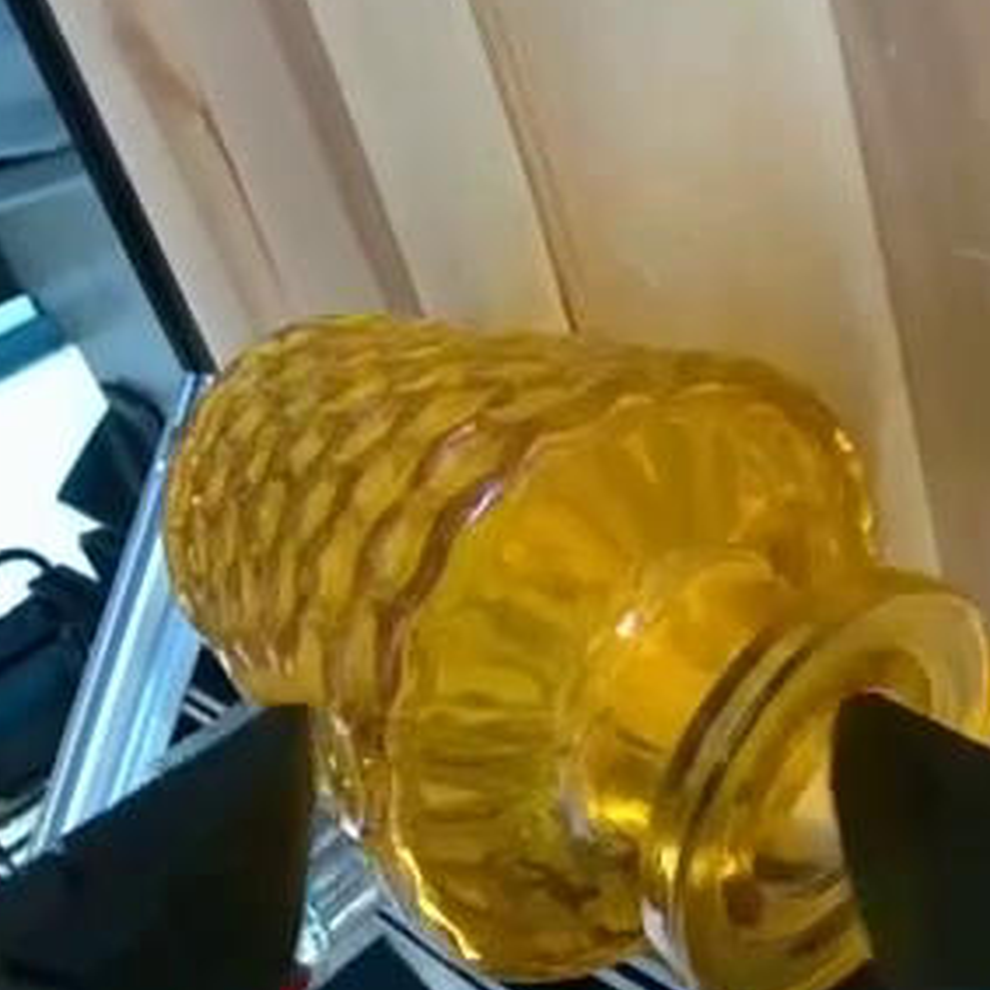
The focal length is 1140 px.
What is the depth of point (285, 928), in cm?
9.2
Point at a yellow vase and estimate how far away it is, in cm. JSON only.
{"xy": [522, 533], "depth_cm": 9.9}
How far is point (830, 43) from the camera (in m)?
0.112
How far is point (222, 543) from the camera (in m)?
0.143
